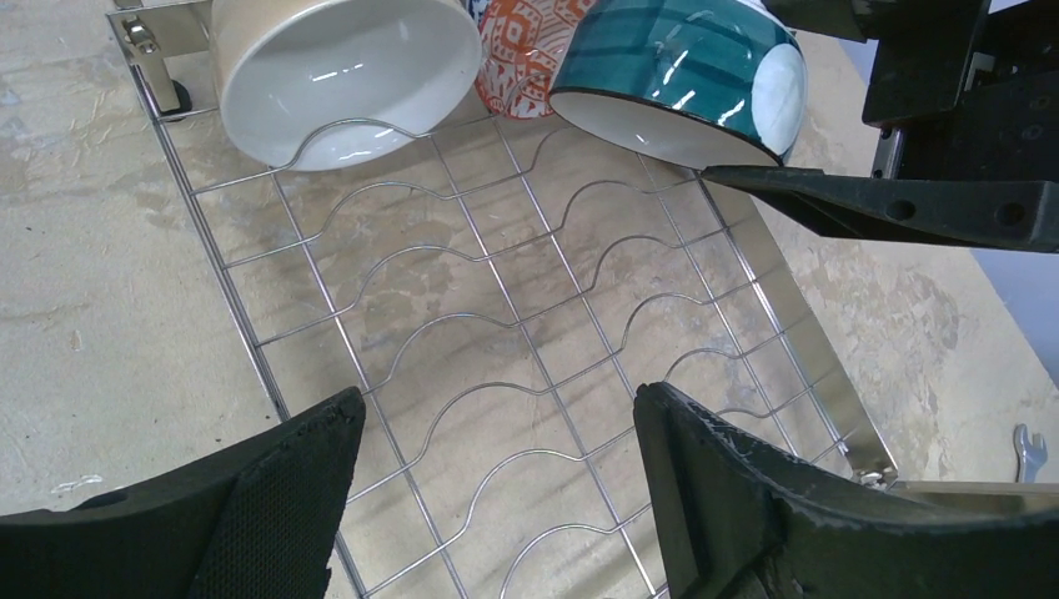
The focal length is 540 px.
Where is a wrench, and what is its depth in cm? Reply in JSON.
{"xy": [1028, 451], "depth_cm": 47.2}
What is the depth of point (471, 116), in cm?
35.8
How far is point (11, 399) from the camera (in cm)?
23.0
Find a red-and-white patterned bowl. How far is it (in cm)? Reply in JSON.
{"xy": [530, 51], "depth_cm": 33.1}
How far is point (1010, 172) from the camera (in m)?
0.190
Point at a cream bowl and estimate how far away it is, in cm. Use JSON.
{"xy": [342, 75], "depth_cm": 25.8}
